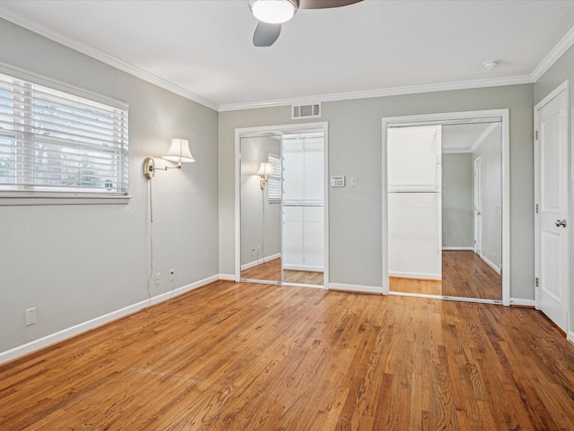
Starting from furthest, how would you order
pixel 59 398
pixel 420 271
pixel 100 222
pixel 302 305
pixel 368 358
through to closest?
pixel 420 271, pixel 302 305, pixel 100 222, pixel 368 358, pixel 59 398

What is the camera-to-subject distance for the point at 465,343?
2925 millimetres

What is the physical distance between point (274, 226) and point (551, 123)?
3.55 metres

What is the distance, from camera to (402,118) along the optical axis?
171 inches

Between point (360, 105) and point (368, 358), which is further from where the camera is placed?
point (360, 105)

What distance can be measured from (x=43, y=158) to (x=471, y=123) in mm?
4422

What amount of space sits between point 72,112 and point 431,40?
3.20 m

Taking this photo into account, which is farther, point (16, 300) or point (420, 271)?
point (420, 271)

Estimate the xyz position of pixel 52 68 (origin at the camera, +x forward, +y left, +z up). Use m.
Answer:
(2.96, 1.95, 1.23)

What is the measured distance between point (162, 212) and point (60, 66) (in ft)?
5.78

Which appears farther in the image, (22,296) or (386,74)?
(386,74)

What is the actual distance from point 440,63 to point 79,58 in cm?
344

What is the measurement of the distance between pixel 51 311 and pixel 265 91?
3320 millimetres

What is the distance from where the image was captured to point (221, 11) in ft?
8.54

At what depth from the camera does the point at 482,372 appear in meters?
2.41

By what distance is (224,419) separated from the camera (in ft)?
6.34

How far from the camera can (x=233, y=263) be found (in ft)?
17.4

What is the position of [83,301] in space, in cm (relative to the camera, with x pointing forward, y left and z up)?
(324, 186, -78)

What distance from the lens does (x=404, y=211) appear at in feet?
17.3

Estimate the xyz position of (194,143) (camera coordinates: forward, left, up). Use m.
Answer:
(4.77, 1.26, 0.97)

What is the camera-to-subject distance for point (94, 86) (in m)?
3.31

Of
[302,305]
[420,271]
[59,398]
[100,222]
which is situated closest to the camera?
[59,398]

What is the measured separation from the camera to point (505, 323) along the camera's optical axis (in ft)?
11.1
